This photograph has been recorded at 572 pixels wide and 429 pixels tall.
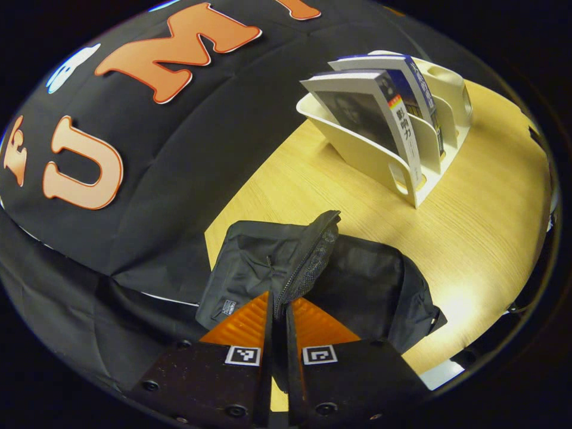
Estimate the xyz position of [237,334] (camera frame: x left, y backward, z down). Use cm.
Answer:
(2.4, -7.9, 7.2)

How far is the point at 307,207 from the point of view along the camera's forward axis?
434 millimetres

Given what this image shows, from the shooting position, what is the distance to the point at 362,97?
17.7 centimetres

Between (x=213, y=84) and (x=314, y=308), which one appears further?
(x=213, y=84)

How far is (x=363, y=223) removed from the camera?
331 mm

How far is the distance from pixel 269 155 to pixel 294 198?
0.820 feet

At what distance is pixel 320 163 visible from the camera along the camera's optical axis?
18.51 inches

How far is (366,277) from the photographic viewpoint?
0.254m

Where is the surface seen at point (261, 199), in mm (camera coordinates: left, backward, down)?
(73, -560, -51)

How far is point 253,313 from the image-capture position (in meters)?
0.104

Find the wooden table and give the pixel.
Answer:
[486, 226]

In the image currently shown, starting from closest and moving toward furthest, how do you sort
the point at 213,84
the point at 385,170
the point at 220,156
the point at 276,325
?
the point at 276,325 → the point at 385,170 → the point at 213,84 → the point at 220,156

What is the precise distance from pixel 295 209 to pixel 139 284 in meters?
0.847

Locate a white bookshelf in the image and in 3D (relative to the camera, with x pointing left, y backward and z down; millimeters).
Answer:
[367, 158], at (-134, -277, -103)

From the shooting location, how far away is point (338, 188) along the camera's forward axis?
1.319 ft

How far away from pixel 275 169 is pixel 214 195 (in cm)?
23.2

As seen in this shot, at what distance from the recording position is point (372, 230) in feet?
1.031

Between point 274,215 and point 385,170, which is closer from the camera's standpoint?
point 385,170

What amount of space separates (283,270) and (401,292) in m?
0.206

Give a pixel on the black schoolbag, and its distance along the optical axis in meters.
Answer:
(361,280), 0.255 meters
